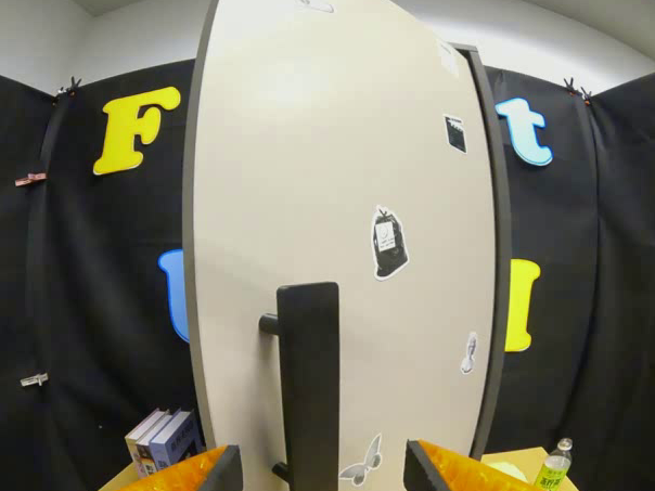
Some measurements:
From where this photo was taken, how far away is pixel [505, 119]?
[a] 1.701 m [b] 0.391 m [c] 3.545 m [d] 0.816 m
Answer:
d
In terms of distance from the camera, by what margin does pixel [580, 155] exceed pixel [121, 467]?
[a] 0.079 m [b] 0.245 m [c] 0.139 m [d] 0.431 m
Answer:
c
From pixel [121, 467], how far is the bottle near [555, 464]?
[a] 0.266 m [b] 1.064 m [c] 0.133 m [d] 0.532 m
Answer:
b
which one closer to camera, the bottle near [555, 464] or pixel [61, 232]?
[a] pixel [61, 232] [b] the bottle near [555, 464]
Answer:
b
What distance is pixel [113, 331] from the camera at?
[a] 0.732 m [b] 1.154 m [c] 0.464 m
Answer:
a
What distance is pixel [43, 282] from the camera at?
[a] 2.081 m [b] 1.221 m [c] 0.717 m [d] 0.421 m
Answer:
c
